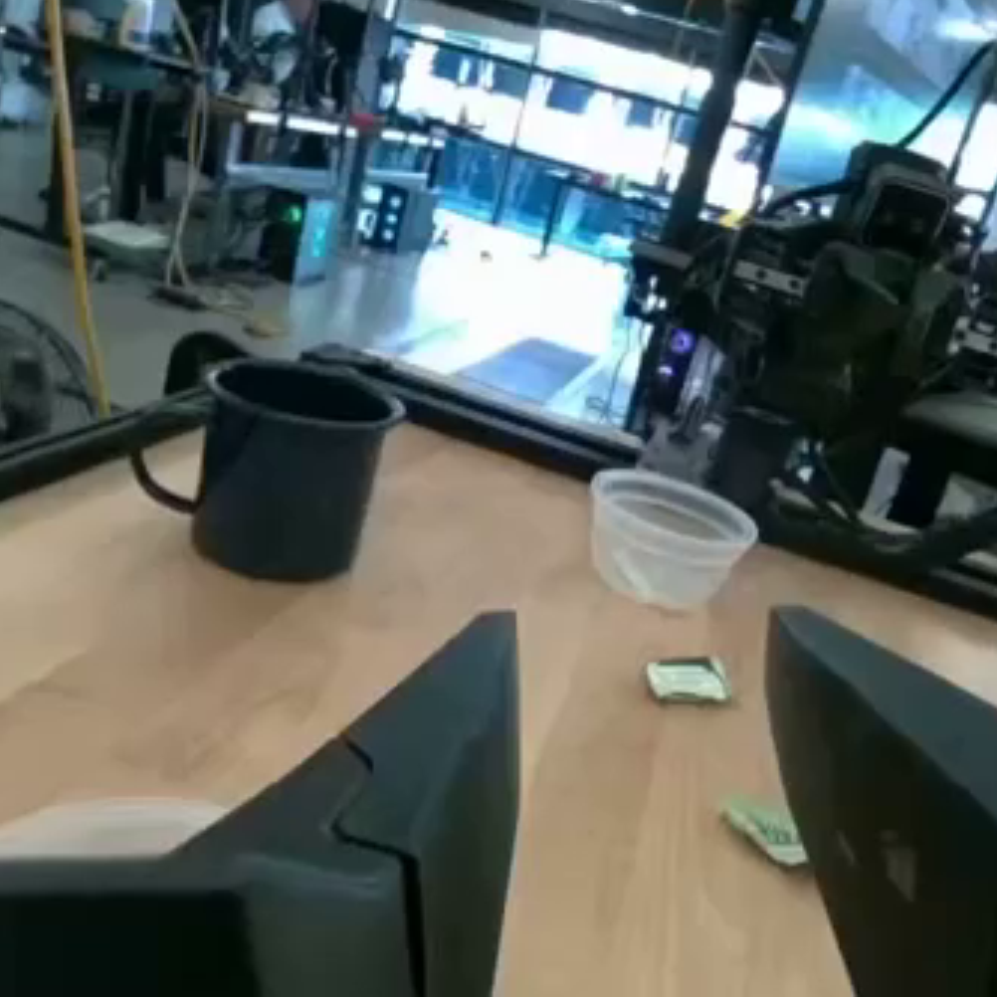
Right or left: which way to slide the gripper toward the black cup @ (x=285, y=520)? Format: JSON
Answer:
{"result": "left"}
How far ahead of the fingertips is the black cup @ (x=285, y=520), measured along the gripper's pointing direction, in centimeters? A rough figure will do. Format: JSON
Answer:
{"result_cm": 34}
